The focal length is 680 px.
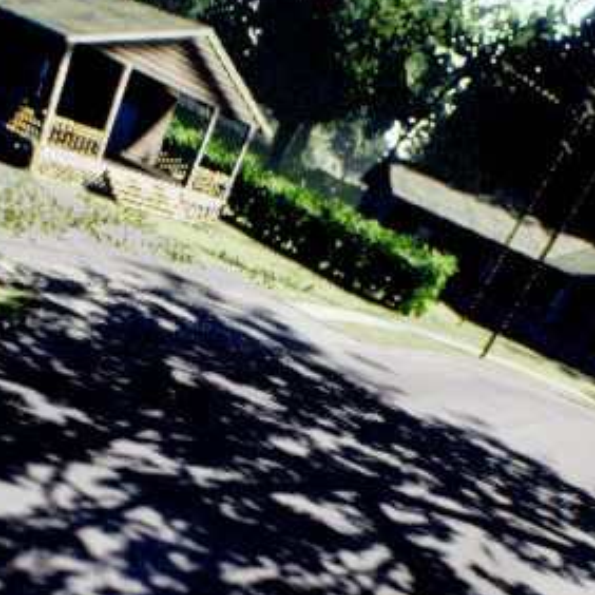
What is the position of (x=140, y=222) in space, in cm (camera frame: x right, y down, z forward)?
(-563, -249, 2404)

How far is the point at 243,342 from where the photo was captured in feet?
50.2

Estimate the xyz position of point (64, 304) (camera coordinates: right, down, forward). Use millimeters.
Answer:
(-4367, 163, 12274)

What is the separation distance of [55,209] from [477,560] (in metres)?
15.5

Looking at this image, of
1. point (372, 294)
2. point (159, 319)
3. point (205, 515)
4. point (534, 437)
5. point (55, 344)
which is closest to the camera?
point (205, 515)

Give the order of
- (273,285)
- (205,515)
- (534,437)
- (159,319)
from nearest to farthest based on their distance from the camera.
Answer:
1. (205,515)
2. (159,319)
3. (534,437)
4. (273,285)

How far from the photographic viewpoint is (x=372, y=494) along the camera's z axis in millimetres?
10423

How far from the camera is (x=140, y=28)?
24562mm

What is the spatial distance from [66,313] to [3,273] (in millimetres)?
1513

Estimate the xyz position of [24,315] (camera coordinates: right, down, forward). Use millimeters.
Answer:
(-4510, 306, 10725)

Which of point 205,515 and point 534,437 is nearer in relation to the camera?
point 205,515

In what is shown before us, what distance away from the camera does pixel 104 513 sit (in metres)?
6.67

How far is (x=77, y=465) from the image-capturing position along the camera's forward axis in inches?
289

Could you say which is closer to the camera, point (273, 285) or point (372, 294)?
point (273, 285)

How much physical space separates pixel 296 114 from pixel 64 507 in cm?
8090

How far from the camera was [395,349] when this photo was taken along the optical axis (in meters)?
22.2

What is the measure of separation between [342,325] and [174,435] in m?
13.2

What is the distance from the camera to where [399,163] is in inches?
1886

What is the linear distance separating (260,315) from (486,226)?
98.1ft

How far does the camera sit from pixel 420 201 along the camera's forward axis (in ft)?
144

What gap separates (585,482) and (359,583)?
11.5 metres

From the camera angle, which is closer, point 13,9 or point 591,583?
point 591,583

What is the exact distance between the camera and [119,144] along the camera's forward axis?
106ft
